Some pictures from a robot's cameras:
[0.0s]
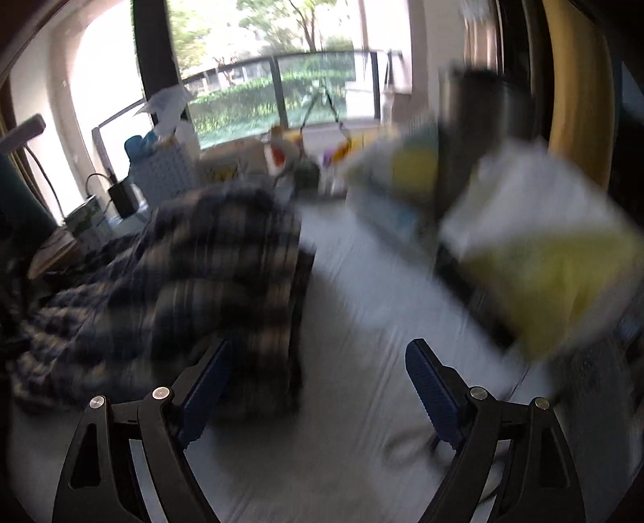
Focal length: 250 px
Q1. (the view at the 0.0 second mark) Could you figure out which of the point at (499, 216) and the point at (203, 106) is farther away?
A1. the point at (203, 106)

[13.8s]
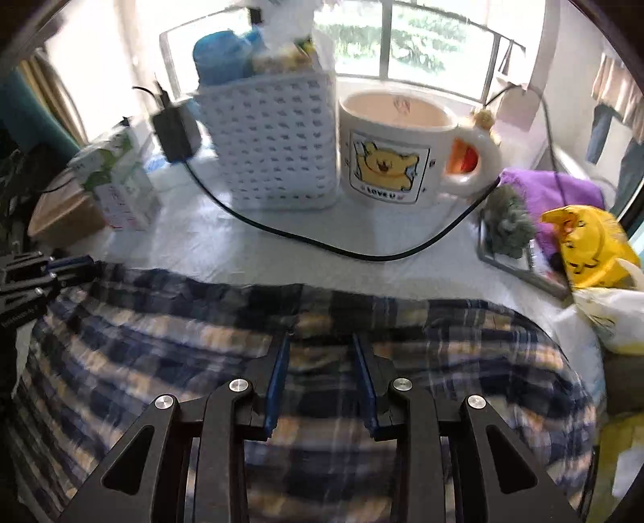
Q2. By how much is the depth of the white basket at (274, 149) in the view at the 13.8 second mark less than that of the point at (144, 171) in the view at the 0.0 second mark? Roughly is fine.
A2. 10 centimetres

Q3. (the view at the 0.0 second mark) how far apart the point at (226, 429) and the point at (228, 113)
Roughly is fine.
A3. 201 centimetres

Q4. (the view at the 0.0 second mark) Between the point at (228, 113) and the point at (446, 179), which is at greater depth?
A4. the point at (228, 113)

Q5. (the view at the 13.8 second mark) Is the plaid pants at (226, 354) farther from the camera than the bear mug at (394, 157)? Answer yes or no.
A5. no

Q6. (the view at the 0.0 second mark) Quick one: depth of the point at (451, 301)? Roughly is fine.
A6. 17 centimetres

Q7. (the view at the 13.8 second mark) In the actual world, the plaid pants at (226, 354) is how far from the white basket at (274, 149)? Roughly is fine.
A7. 14 centimetres

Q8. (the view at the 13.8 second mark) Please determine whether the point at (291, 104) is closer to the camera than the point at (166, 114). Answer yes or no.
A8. yes

